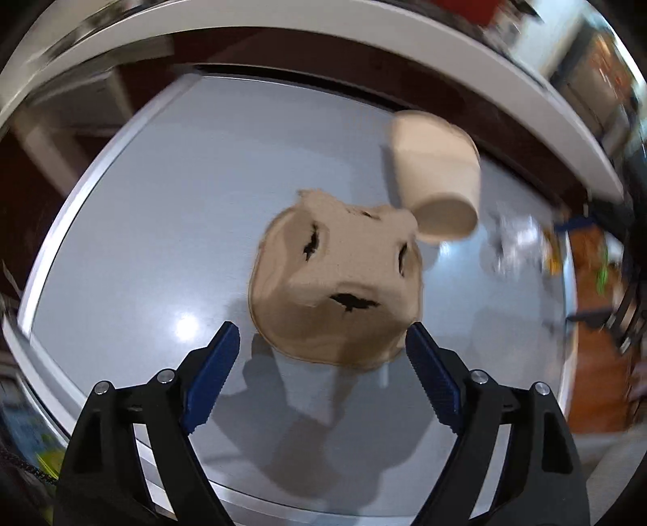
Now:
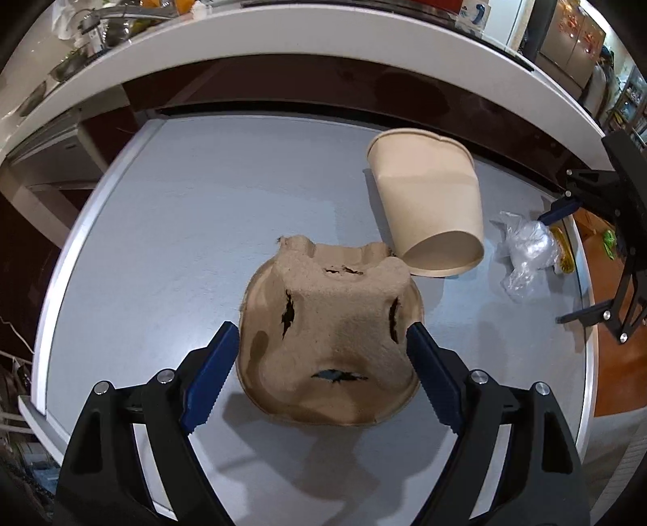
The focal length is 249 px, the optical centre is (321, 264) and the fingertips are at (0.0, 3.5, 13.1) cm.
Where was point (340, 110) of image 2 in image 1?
[367, 94]
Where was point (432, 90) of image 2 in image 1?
[452, 92]
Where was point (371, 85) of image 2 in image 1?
[398, 78]
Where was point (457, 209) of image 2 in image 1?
[460, 183]
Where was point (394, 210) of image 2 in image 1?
[405, 176]
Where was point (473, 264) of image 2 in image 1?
[467, 234]
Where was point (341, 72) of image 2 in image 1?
[373, 61]
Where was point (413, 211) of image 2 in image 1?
[422, 179]
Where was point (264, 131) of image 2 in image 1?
[295, 99]
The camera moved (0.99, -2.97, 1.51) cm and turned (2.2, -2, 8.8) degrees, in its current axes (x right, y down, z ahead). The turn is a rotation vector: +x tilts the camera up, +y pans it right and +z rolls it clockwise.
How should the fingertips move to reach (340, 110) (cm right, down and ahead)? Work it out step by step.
Same point in image 1: (367, 94)
Lens distortion: too large to triangulate
Depth by eye ~ 21.1 cm
Right of the camera ~ 1.9 cm
Down from the camera ~ -15.1 cm
From the fingertips = (right, down, depth) - fingertips = (1.9, -15.1, 21.1) - (0.0, 3.5, 13.1) = (1.9, -18.6, 8.0) cm
If I closed now, would that point be between the fingertips? no
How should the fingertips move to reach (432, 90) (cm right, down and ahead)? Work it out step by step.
Same point in image 1: (452, 92)
Lens distortion: too large to triangulate
Depth by eye ~ 15.2 cm
Right of the camera ~ 9.1 cm
Down from the camera ~ -14.3 cm
From the fingertips = (right, down, depth) - fingertips = (9.1, -14.3, 15.2) - (0.0, 3.5, 13.1) = (9.1, -17.8, 2.1) cm
If I closed now, would that point be between the fingertips? no
